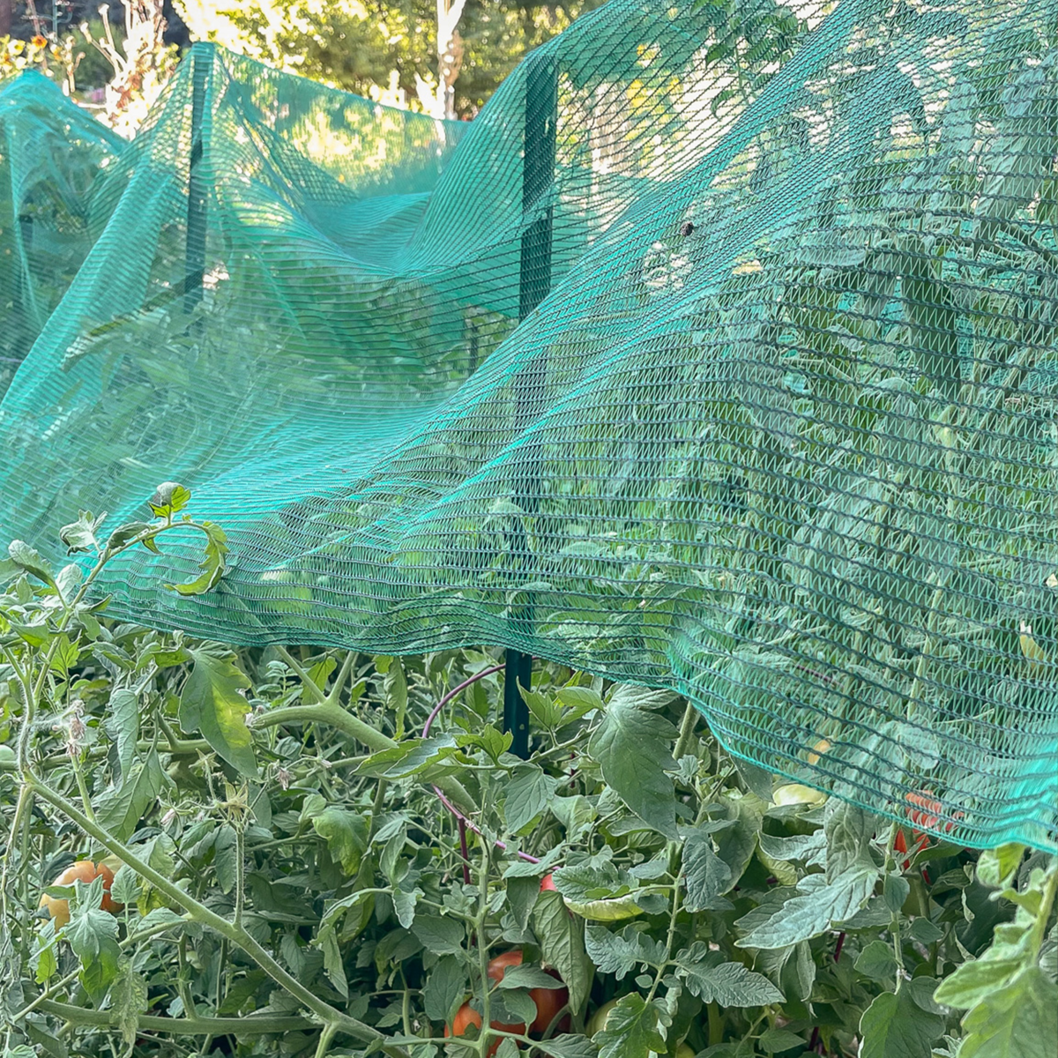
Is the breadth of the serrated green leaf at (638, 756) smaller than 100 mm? Yes.
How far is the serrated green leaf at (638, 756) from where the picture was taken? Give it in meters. 1.372 m.
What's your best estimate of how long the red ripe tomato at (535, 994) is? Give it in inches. 3.3 in.
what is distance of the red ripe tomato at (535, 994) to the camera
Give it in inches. 61.6 in.
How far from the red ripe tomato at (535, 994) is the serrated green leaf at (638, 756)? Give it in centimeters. 31.3 cm.
